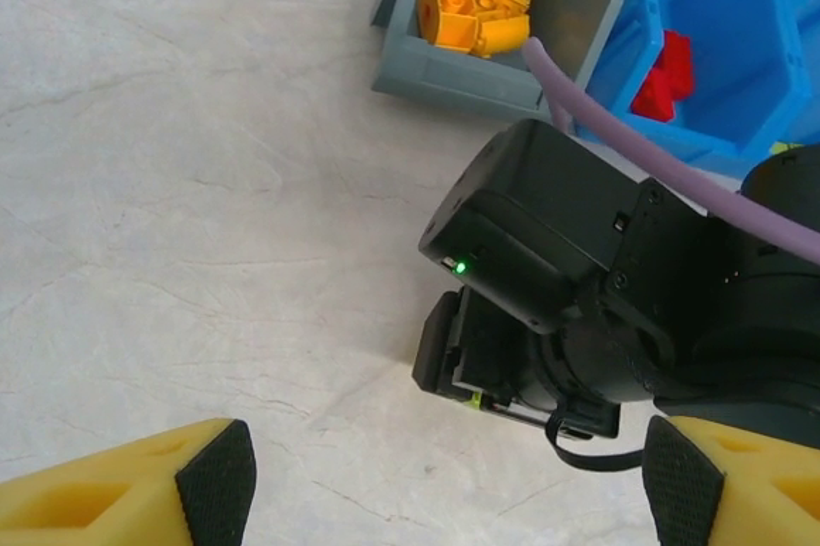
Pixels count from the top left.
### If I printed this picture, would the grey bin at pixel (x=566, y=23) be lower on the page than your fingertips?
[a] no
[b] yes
a

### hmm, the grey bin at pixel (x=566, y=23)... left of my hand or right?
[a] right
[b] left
a

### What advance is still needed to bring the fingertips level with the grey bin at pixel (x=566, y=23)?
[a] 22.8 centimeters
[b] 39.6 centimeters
b

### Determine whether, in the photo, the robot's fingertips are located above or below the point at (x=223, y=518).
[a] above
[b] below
a

